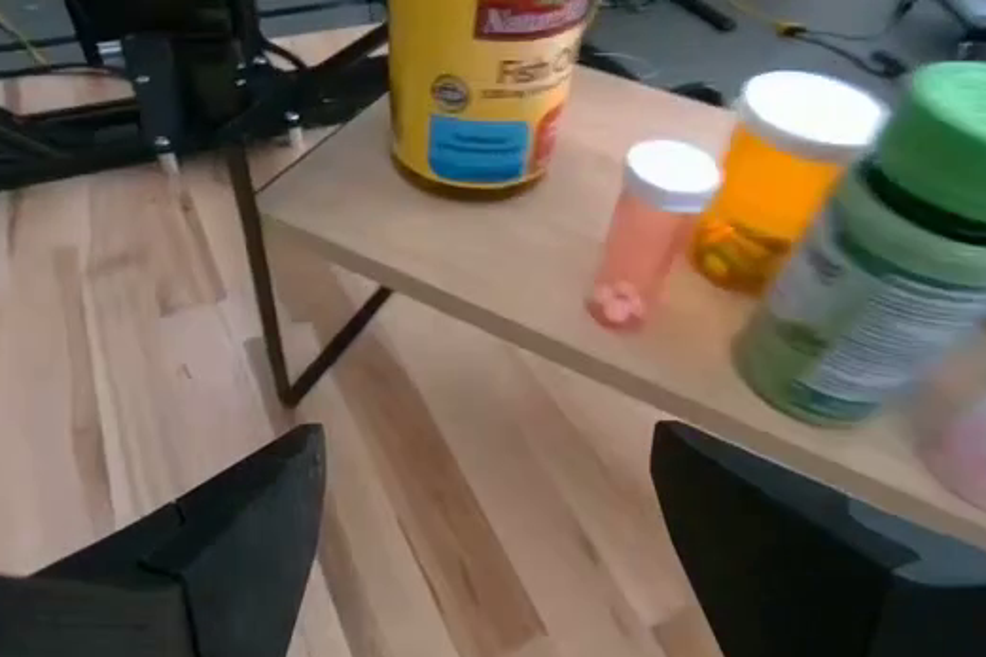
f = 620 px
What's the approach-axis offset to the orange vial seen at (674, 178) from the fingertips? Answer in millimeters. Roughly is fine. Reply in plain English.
In the gripper's forward direction, the gap from the tips to the orange vial seen at (674, 178) measures 93mm.
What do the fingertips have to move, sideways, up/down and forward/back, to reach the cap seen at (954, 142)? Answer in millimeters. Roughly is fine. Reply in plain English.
Along the gripper's own axes, the cap seen at (954, 142) is offset from the fingertips by 106mm right, 49mm up and 51mm forward.
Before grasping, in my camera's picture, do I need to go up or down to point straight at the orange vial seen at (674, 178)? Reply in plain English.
Judging by the wrist camera, the tool tip reaches alignment with the orange vial seen at (674, 178) by moving up.
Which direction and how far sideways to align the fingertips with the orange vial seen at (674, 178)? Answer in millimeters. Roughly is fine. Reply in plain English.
In the left-right direction, the orange vial seen at (674, 178) is displaced from the claw by 59mm right.
